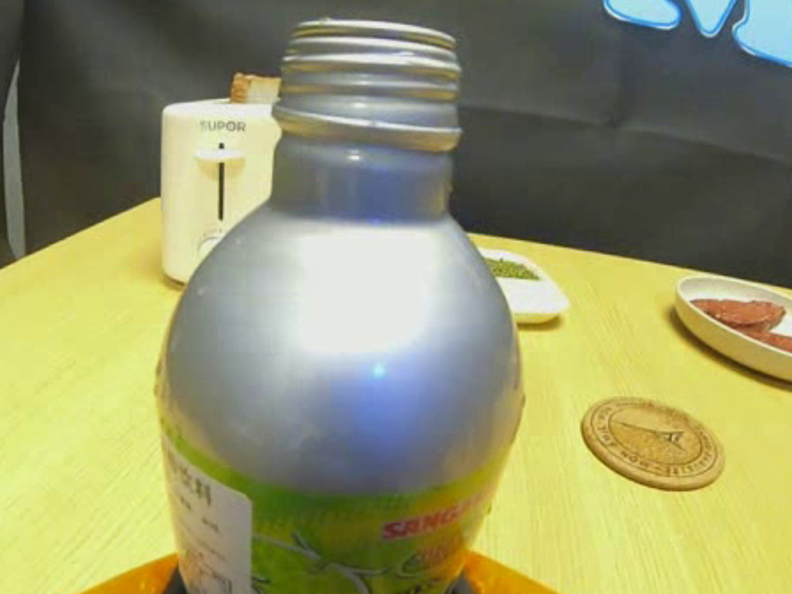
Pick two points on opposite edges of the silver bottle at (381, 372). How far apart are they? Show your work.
True size ≈ 5.7 cm
Edge pixels: (159, 393), (520, 360)
Apparent size = sqrt((520 - 159)^2 + (393 - 360)^2) = 363 px
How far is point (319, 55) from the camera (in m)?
0.075
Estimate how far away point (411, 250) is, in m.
0.082
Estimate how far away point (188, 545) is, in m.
0.102
